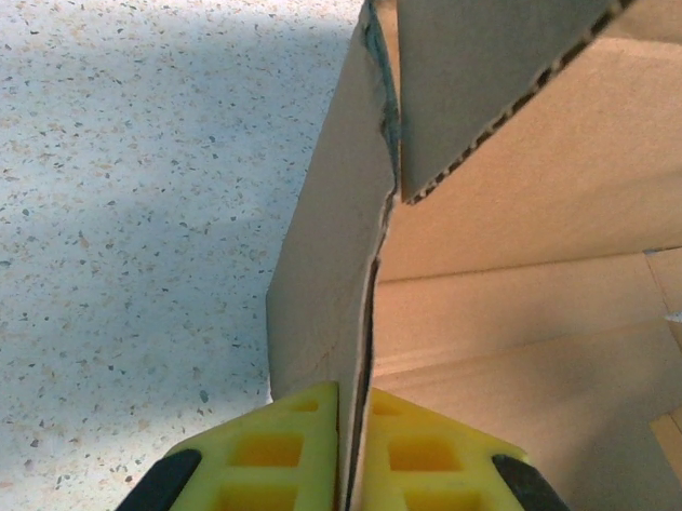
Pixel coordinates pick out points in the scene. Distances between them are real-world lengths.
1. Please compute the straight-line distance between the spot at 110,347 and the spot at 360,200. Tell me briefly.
Roughly 15.3 cm.
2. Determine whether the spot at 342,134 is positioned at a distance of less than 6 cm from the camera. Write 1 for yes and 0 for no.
0
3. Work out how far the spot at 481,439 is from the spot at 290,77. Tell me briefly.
Straight line: 26.5 cm.
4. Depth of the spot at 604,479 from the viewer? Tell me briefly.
I'd say 22.7 cm.
